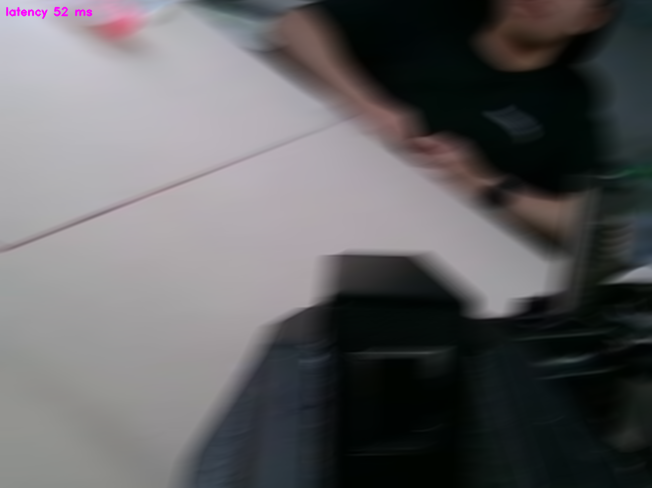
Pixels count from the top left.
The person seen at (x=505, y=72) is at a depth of 41.1 inches.
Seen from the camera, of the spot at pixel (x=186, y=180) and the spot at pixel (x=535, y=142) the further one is the spot at pixel (x=535, y=142).
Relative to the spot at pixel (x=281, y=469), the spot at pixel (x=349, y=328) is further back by 0.9 inches.
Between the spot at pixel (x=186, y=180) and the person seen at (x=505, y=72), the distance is 33.2 inches.
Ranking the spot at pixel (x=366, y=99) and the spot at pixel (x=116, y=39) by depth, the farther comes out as the spot at pixel (x=366, y=99).
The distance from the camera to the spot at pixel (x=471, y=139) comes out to 39.2 inches.
